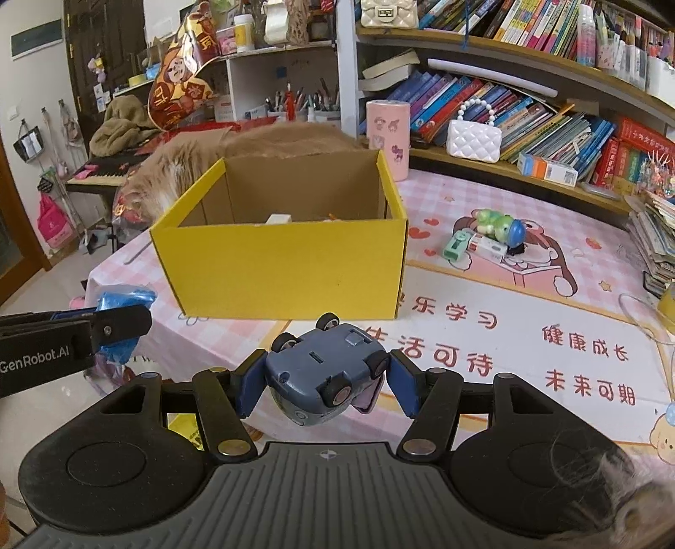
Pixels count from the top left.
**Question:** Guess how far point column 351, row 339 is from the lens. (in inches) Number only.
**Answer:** 5.3

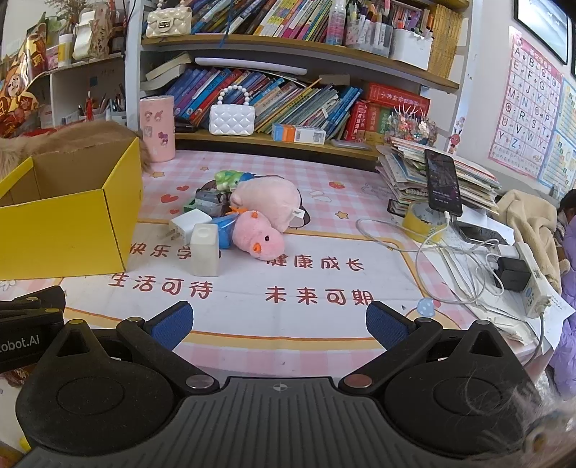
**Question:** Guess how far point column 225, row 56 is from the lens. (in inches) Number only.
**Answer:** 23.9

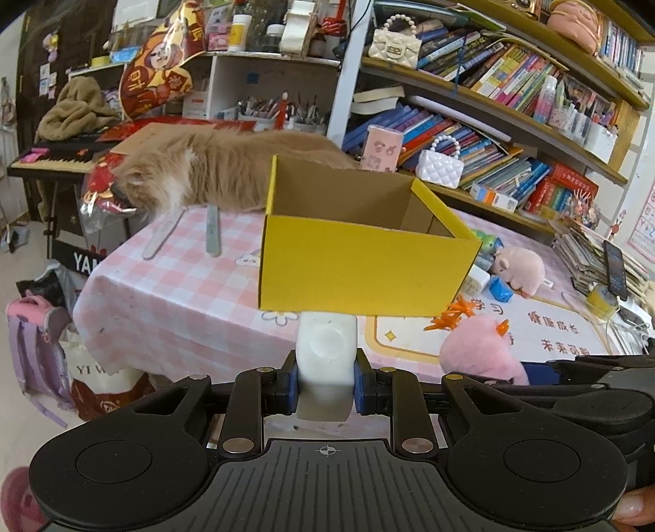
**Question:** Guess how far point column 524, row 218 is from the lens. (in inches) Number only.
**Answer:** 30.1

